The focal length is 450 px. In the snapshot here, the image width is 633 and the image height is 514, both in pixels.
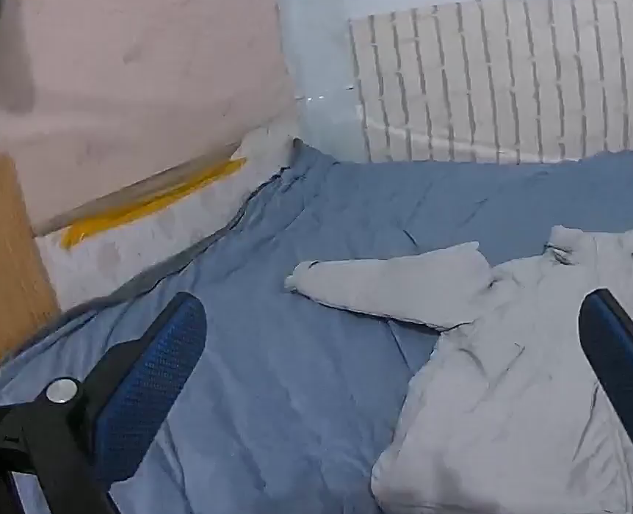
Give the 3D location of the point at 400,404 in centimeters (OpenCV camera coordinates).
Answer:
(10.6, 20.3, 59.0)

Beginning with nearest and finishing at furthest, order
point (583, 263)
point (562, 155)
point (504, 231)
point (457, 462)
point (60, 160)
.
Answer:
1. point (457, 462)
2. point (583, 263)
3. point (60, 160)
4. point (504, 231)
5. point (562, 155)

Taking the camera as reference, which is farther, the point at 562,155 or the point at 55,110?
the point at 562,155

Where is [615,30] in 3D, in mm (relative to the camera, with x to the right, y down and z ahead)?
(1011, -746, 1169)

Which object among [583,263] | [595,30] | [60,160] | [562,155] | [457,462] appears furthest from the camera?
[562,155]

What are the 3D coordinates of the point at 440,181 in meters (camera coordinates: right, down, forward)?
(0.403, -0.245, 1.438)

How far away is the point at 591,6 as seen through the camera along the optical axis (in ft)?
3.835

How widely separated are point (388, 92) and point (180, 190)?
0.890m

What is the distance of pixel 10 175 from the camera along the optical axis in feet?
2.317

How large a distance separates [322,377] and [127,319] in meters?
0.431

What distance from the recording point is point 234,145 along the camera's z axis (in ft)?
4.517

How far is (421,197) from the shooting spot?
134.5 cm

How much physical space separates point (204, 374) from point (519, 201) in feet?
3.063

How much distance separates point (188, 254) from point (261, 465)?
28.14 inches

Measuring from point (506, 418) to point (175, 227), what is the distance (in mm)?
951

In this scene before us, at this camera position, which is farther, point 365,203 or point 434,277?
point 365,203

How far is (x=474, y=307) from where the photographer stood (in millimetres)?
676

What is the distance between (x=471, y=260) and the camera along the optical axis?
0.746m

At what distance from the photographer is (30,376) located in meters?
0.658

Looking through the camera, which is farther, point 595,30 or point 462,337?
point 595,30

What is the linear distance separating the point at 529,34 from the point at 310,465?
1.479 m

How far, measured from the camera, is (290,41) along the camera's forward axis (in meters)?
1.638

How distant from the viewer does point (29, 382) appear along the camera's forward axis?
0.644 meters
